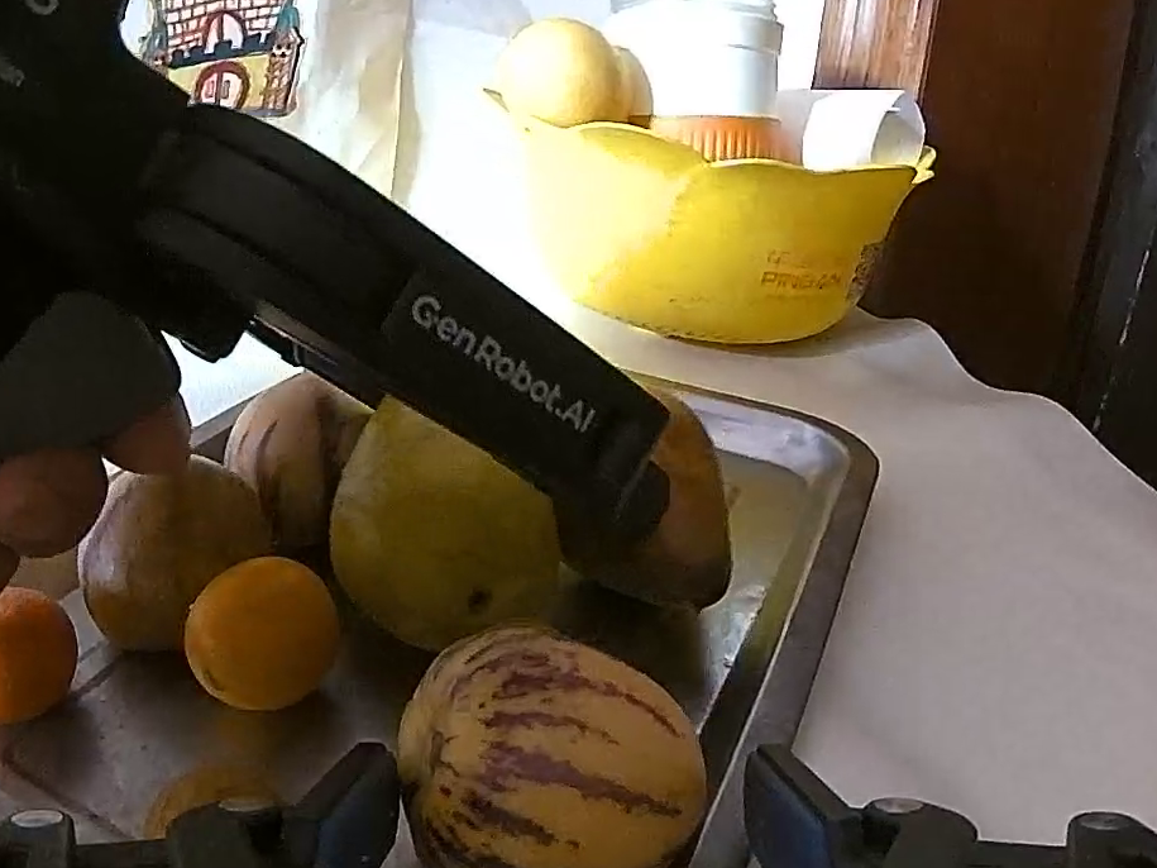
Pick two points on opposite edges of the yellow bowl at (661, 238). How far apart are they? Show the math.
True size ≈ 15.7 cm
Edge pixels: (532, 221), (879, 251)
Size in pixels = √((879 - 532)² + (251 - 221)²) = 348 px
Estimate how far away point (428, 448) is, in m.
0.207
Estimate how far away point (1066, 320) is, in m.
0.603
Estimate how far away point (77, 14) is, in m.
0.092
